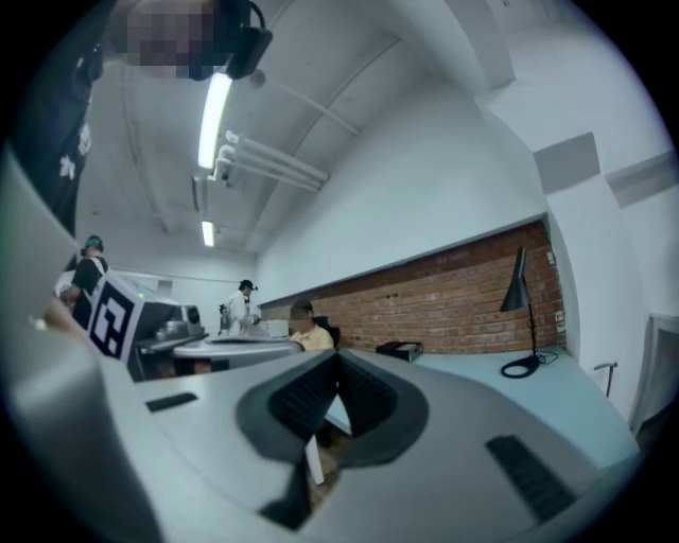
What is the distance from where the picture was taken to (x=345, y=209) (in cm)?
154.4

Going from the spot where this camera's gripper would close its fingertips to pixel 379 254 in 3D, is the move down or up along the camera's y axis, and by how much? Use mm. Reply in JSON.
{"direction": "up", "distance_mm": 185}

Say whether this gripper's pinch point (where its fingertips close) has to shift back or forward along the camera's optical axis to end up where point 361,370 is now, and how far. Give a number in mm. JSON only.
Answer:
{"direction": "back", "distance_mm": 22}

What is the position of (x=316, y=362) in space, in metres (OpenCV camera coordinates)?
(-0.014, 0.057, 0.091)

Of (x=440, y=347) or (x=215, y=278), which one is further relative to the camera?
(x=215, y=278)

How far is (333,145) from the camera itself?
5.657 ft

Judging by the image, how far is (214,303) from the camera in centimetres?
374.6

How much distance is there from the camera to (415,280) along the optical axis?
3.501ft

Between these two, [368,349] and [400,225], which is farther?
[368,349]

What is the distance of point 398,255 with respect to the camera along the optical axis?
1.047 metres

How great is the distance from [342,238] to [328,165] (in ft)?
3.911

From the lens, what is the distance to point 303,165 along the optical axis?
1669mm

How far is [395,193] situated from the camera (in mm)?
1101

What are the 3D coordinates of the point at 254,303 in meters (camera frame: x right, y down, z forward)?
(-2.537, 0.965, 4.371)

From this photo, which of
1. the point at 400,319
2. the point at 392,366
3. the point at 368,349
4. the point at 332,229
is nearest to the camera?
the point at 392,366

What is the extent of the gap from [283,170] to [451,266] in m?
2.003

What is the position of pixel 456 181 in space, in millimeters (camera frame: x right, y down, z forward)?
(706, -540, 754)

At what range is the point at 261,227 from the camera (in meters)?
3.402

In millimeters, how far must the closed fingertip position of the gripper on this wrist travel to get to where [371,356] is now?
30

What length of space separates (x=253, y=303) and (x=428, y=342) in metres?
4.694

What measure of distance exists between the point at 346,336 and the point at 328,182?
1.827 metres

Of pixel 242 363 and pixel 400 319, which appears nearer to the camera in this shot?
pixel 242 363

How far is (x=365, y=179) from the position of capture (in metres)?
1.359

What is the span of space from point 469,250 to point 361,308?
97.3cm

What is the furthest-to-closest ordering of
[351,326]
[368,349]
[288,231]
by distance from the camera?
[288,231] > [351,326] > [368,349]

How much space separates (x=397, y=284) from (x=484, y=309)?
0.613 meters

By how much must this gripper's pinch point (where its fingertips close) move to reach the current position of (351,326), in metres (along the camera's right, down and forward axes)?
(0.128, 0.480, 1.395)
